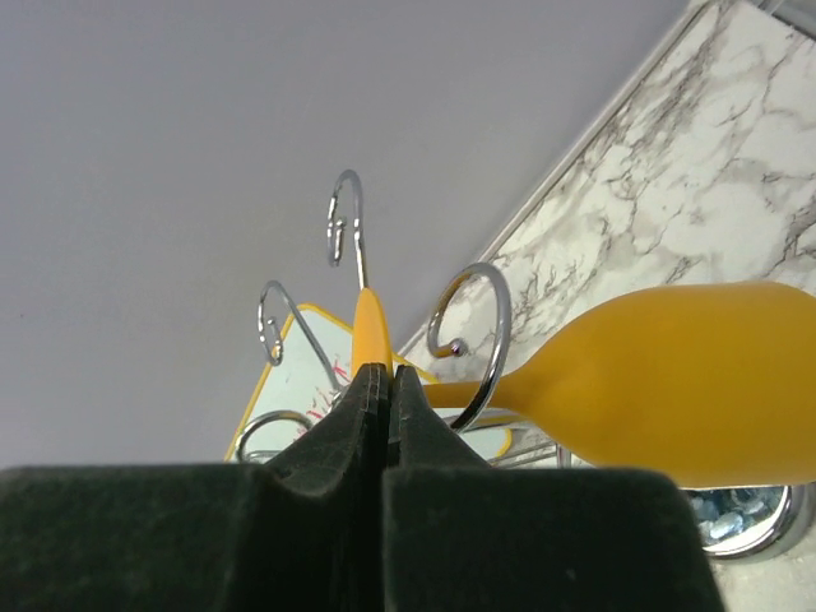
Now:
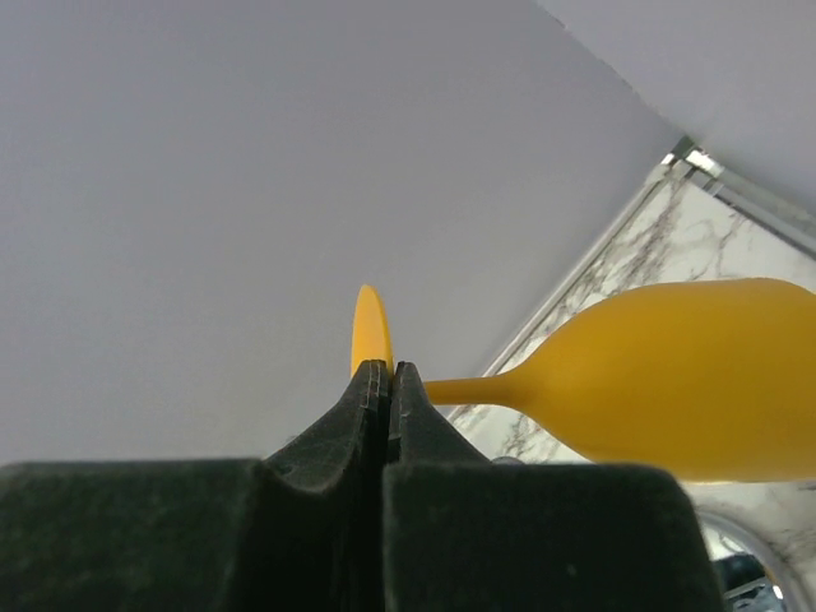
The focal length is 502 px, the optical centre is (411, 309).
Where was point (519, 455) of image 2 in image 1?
[526, 325]
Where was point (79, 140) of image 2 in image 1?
out of view
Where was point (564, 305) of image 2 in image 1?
[582, 161]
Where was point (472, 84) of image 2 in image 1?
out of view
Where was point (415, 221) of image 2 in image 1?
[413, 58]
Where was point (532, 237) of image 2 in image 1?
[549, 80]
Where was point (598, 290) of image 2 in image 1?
[621, 140]
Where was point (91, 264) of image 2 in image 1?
[55, 111]
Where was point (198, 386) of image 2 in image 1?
[193, 252]
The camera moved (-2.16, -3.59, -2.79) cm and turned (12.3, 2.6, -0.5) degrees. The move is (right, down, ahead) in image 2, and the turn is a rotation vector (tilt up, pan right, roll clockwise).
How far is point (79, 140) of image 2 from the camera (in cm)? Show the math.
Match in image 1: out of view, so can't triangulate
Estimated depth ≈ 38.8 cm
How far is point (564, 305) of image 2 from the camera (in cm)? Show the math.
Match in image 1: (582, 161)
Lens distortion: small
With the camera's turn undone = (582, 161) rotated by (-12.3, -2.6, 0.5) degrees = (552, 275)
Parallax in y = 275 - 305 = -30 px
Pixels from centre = 275 - 309 = -34 px
Depth = (focal length · move down - pixels from centre · move ahead) / parallax = (502 · (-3.59) - (-34) · (-2.79)) / (-30) = (-1802.18 - 94.86) / (-30) = -1897.04 / (-30) = 63.2 cm
